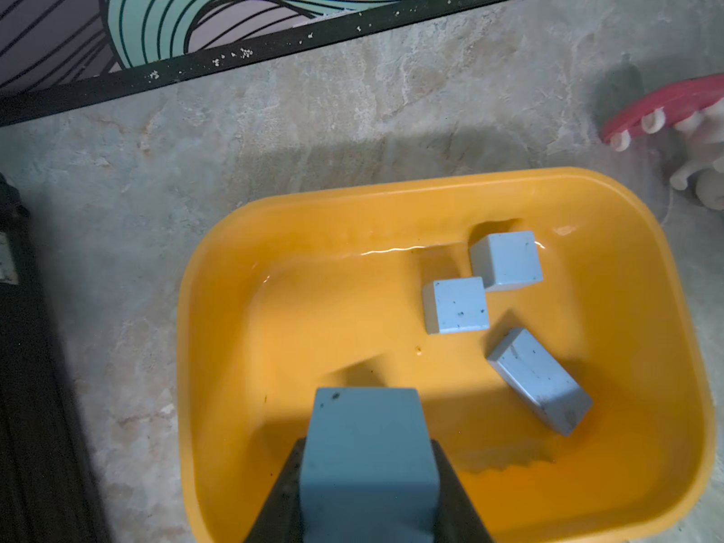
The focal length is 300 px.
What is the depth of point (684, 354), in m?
0.15
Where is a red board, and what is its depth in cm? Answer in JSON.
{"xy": [689, 95], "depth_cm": 19.0}
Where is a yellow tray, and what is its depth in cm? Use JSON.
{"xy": [306, 276], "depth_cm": 20.6}
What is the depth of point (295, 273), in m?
0.21
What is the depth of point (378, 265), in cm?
20.9
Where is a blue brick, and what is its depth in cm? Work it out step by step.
Location: (454, 298)
Opposite edges: (453, 279), (458, 331)
Span in pixels = √((458 − 453)² + (331 − 279)²) = 52 px
Real span ≈ 2.9 cm
Depth = focal length × real span ÷ span in pixels = 300 × 2.9 ÷ 52 = 16.7 cm
